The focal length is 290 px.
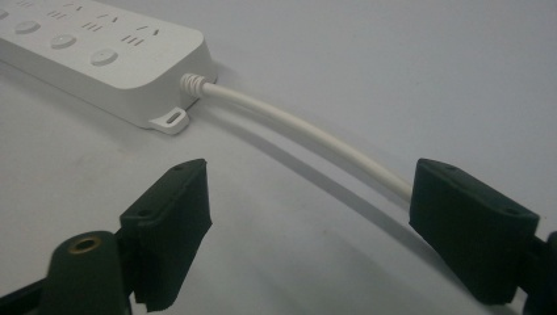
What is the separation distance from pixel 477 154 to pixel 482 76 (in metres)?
0.075

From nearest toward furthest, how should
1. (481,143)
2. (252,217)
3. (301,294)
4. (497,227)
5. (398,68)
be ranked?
(497,227) < (301,294) < (252,217) < (481,143) < (398,68)

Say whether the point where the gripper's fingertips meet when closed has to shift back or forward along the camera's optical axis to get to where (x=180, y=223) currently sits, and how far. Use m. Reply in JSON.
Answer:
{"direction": "back", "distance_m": 0.039}

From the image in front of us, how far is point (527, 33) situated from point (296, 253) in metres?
0.257

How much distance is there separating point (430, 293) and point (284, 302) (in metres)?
0.059

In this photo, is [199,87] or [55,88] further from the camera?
[55,88]

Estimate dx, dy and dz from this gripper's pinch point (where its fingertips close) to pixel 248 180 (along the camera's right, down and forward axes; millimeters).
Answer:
(-24, 6, 40)

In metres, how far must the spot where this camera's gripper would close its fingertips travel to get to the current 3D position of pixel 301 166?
0.045

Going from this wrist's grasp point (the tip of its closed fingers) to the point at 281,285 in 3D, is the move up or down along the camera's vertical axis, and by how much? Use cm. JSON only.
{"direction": "down", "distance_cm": 4.7}

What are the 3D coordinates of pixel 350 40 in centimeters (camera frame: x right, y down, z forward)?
(5.9, -9.5, 23.2)

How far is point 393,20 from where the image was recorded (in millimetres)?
249

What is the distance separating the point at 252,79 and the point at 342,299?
0.152 meters

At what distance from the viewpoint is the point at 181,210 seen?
0.243 feet

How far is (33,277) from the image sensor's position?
0.418 feet

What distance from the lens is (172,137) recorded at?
6.88 inches

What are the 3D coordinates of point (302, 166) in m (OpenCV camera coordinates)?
(0.014, 0.005, 0.157)

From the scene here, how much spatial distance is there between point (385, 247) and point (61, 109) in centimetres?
22.2

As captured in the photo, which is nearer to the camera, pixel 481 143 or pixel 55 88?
pixel 481 143

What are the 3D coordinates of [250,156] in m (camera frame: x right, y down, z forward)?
(-0.016, 0.000, 0.162)

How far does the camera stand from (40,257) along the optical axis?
132mm

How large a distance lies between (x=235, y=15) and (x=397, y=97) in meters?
0.172

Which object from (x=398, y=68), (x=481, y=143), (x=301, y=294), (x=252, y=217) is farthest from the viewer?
(x=398, y=68)

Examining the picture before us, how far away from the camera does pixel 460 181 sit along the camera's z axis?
0.254 ft

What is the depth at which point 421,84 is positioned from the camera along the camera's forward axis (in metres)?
0.194

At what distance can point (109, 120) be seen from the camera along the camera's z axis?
0.187m

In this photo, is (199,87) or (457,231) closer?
(457,231)

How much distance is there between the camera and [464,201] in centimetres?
7.3
